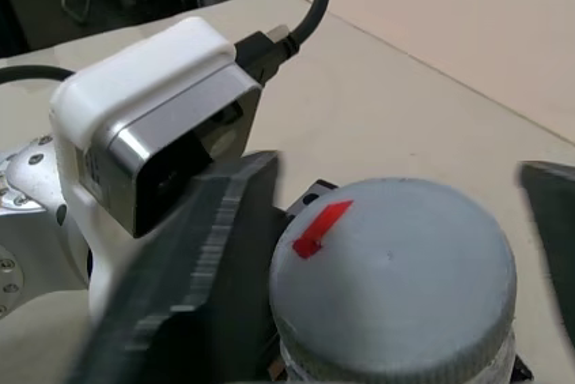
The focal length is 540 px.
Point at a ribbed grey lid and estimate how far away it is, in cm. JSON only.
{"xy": [398, 307], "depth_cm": 9.2}
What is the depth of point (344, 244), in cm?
10.2
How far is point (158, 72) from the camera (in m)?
0.123
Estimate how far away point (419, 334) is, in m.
0.088
